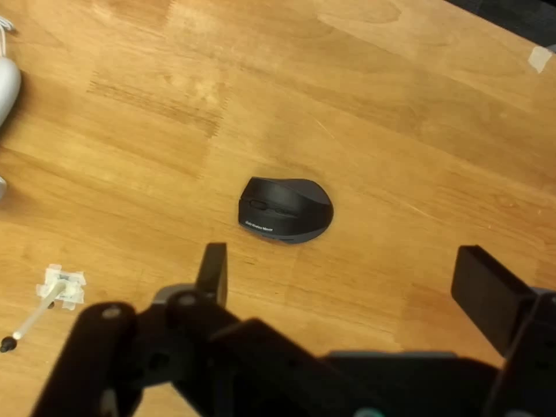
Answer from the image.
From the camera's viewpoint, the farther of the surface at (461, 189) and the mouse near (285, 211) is the surface at (461, 189).
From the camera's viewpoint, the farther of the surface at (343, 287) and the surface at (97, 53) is the surface at (343, 287).
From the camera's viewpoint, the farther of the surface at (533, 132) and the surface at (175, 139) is the surface at (533, 132).
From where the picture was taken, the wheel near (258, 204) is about 0.436 m away.
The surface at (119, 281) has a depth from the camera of 0.453 m.
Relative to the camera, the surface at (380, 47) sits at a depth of 0.465 m.
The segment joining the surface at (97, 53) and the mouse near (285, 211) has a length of 0.246 m.
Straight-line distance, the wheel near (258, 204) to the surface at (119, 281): 0.173 m.
